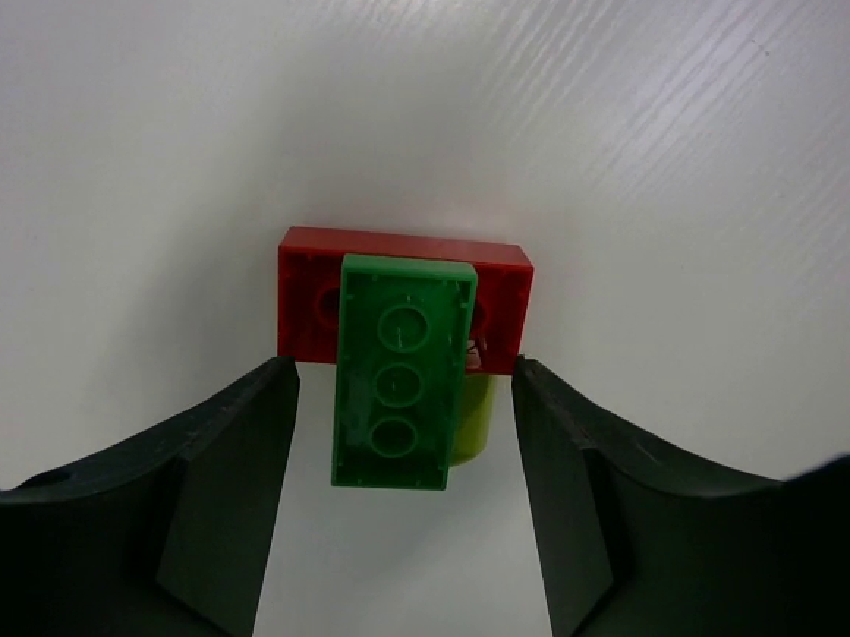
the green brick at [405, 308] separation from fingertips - 2.1cm
